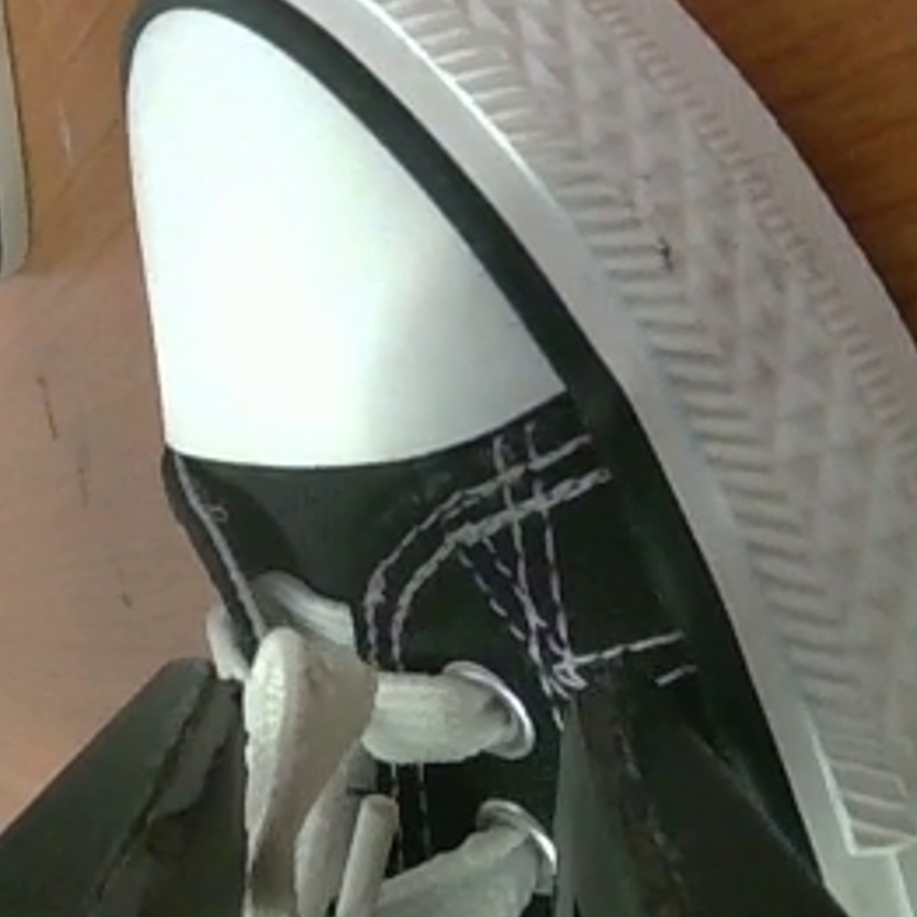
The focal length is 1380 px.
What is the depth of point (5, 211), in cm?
33.3
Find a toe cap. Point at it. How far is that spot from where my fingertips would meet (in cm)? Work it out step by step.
Where the fingertips would meet: at (416, 742), depth ≈ 9.5 cm
Toe cap: at (330, 260), depth ≈ 11.4 cm
Ahead = object depth − fingertip depth = 11.4 − 9.5 = 1.9 cm
Right of the fingertips ≈ -0.7 cm
Down from the fingertips ≈ -3.3 cm
Straight-line distance = √(ahead² + right² + down²) = √(1.9² + (-0.7)² + (-3.3)²) = 3.9 cm
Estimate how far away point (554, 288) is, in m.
0.100
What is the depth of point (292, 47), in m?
0.113
